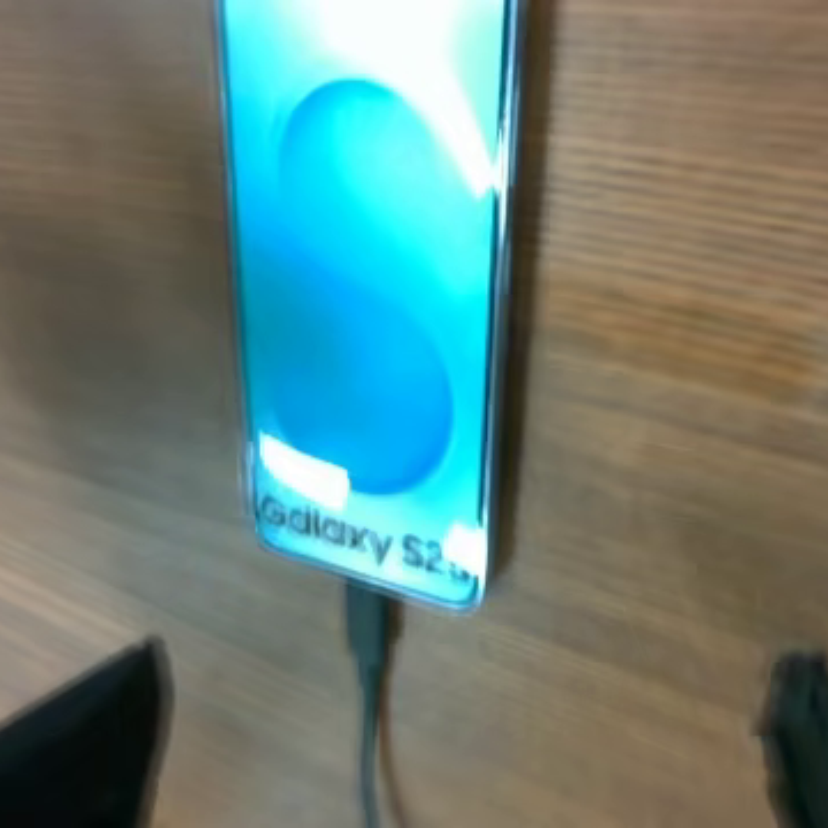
State the lateral offset of the phone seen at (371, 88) with respect to the gripper tips. In metres, please. Round it.
left 0.02 meters
Estimate the distance from the camera to the phone. In metres, please. Round it.
0.15 meters
The phone relative to the end effector axis, up/down, as seen from the wrist camera in metres? Round it.
up 0.07 meters
